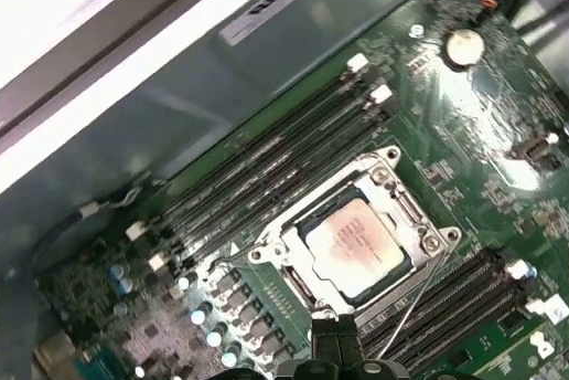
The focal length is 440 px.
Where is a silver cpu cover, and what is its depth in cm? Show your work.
Location: (362, 252)
Edges: (293, 290), (414, 200)
Size in the image = sqrt((414 - 293)**2 + (290 - 200)**2) = 151 px
True size ~ 8.3 cm
Depth = focal length * true size / size in the image = 440 * 8.3 / 151 = 24.2 cm
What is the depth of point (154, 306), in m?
0.25
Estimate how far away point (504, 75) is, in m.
0.24
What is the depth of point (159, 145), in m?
0.19
